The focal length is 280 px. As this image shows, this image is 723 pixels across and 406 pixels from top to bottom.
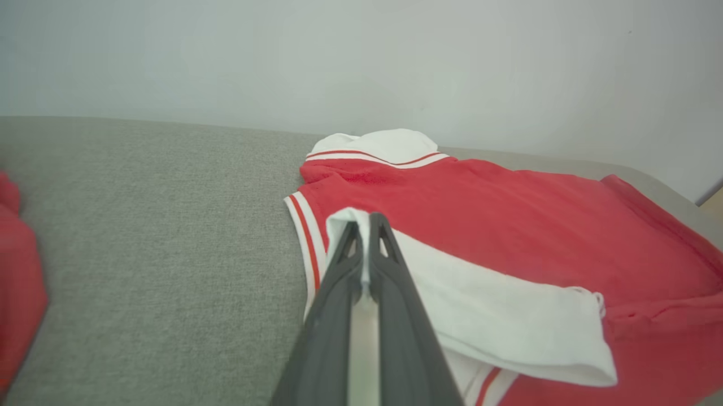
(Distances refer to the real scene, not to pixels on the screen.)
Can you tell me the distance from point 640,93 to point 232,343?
33.27 inches

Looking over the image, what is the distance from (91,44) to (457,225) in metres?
0.496

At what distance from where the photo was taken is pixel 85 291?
12.9cm

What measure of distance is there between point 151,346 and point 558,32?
25.47 inches

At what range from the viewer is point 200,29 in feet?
1.133

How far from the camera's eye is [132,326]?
12.3cm

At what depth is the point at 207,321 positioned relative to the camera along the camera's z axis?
0.435ft

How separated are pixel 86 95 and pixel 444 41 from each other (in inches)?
20.83

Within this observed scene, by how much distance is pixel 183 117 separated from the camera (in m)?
0.410

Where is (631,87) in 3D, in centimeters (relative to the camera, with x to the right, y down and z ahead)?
(56.0, -26.4, 53.6)

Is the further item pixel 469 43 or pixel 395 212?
pixel 469 43

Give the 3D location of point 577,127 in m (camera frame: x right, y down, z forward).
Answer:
(0.469, -0.189, 0.576)

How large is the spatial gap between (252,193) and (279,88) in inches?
10.72

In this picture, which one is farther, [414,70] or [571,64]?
[571,64]

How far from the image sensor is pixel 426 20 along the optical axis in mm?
392

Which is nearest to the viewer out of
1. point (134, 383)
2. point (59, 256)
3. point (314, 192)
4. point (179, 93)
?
point (134, 383)

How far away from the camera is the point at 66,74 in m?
0.340

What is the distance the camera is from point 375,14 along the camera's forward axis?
37.5 centimetres

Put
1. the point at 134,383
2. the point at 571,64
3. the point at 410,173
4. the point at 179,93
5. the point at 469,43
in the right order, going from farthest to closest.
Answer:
the point at 571,64, the point at 469,43, the point at 179,93, the point at 410,173, the point at 134,383

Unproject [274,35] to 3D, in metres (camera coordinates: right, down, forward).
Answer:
(-0.119, -0.246, 0.368)

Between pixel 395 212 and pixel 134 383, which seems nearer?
pixel 134 383

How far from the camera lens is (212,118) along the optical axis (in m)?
0.419

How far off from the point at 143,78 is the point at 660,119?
1039mm
